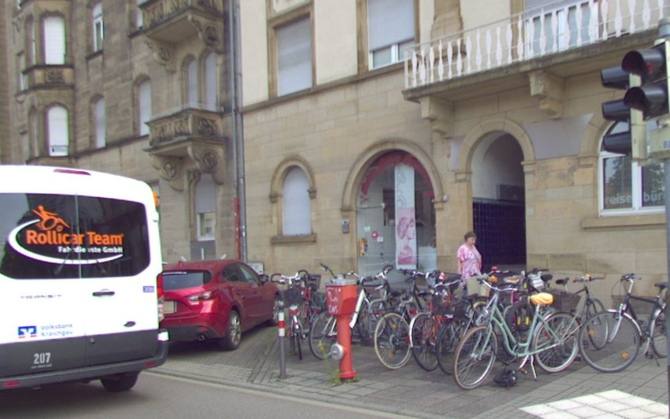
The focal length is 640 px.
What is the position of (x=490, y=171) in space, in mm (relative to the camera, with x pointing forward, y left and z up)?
(14027, -3473, 821)

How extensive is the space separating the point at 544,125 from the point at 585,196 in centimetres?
158

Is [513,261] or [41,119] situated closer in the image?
[513,261]

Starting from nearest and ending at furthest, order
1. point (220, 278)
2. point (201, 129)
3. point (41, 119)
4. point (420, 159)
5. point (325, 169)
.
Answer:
1. point (220, 278)
2. point (420, 159)
3. point (325, 169)
4. point (201, 129)
5. point (41, 119)

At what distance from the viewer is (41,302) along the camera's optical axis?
5.73 metres

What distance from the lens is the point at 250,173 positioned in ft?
61.8

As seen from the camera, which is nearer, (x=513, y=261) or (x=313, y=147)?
(x=513, y=261)

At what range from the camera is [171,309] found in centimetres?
654

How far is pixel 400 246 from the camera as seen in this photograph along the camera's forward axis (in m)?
15.0

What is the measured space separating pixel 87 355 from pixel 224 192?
14.1 meters

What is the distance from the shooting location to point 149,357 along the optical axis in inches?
246

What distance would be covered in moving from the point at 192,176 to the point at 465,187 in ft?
35.2

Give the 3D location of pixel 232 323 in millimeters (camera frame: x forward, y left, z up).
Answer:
(10387, 1636, -1786)

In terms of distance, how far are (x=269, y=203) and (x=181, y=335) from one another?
11528 millimetres

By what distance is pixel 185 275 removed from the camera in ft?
22.2

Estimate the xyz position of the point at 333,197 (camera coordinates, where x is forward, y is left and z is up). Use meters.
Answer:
(16.26, 0.02, 0.27)

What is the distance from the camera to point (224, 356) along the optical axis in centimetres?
1007

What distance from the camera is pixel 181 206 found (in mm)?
6877

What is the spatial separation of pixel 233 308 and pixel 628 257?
6.85 metres

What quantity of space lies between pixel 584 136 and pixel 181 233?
7.75 metres

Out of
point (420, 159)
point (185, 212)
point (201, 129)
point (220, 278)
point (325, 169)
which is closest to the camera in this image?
point (185, 212)

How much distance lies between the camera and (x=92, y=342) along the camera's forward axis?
5.95 meters

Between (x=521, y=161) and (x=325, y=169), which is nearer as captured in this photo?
(x=521, y=161)
